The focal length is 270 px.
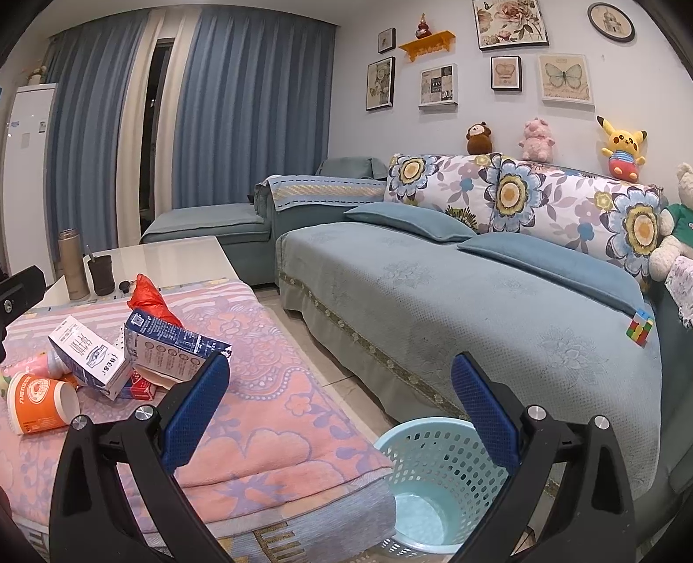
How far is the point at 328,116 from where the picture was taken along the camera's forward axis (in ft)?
7.972

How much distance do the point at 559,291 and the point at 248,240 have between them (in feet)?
4.583

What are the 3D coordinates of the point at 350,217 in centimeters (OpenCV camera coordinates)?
(1.8, -33.1, 138.3)

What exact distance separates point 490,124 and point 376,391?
142.3 cm

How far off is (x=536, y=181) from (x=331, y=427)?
1.060 m

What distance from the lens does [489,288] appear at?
59.6 cm

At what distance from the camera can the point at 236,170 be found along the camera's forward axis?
2172 mm

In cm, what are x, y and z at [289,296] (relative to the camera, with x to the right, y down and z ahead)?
(-26.9, 6.9, 126.1)

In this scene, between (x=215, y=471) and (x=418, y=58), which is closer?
(x=215, y=471)

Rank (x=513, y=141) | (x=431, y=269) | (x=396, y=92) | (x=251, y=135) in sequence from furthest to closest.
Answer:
(x=251, y=135)
(x=396, y=92)
(x=513, y=141)
(x=431, y=269)

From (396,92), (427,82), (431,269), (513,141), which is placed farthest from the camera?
(396,92)

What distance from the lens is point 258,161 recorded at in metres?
2.244

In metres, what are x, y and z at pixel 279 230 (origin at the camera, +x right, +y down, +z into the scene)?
(-0.329, -0.253, 1.297)

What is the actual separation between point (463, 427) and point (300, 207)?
1155mm

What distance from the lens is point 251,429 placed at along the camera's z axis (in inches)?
9.63

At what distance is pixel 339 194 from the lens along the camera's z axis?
4.561 feet

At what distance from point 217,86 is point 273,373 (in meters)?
2.579

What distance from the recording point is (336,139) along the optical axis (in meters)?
2.413

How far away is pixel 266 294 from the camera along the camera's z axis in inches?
60.57

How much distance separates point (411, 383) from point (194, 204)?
2.286 meters

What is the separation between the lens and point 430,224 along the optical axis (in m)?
1.016

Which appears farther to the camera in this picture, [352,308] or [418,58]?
[418,58]

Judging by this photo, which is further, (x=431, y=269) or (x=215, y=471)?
(x=431, y=269)
